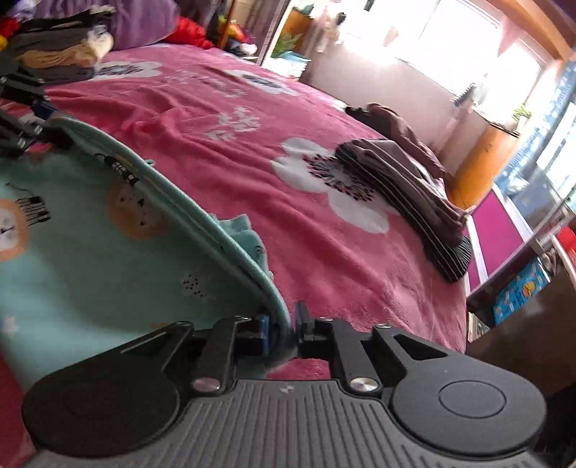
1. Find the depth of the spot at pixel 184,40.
roughly 844 millimetres
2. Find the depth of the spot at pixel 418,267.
roughly 317 millimetres
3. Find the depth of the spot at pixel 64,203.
roughly 146 millimetres
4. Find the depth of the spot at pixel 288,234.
roughly 248 millimetres
